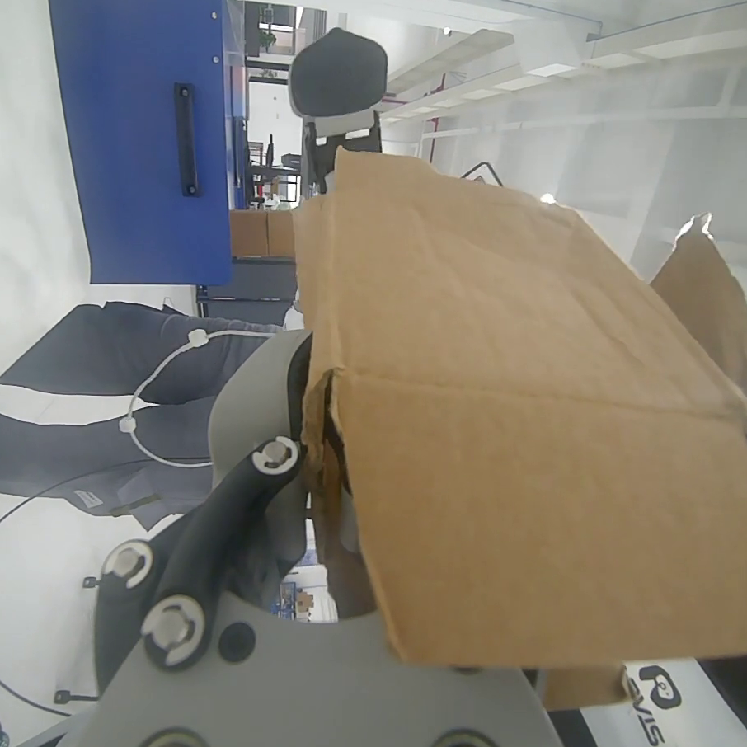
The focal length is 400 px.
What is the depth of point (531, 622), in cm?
5.7
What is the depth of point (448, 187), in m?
0.13
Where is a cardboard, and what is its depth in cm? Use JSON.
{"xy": [560, 497], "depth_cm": 6.7}
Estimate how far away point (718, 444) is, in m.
0.07
